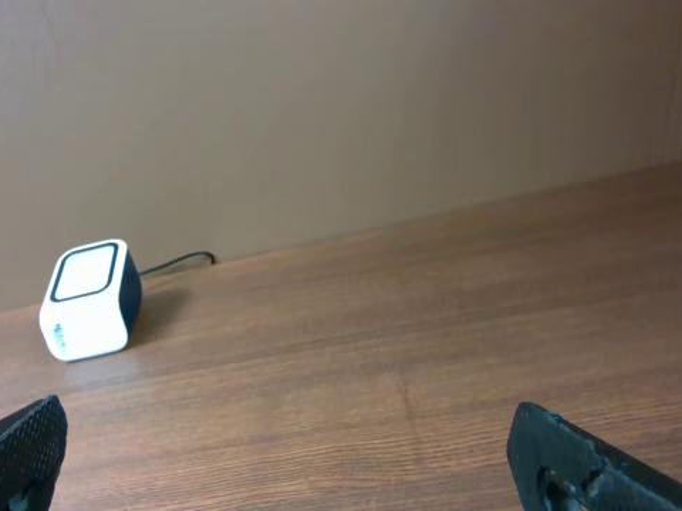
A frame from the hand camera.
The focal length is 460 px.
By how much, and which way, is the white barcode scanner off to the side of the gripper? Round it. Tell me briefly.
Looks like 21 centimetres to the left.
Along the approach vector, what's the offset from the TCP to the white barcode scanner? Round it. Answer in a sentence.
That'd be 35 centimetres.
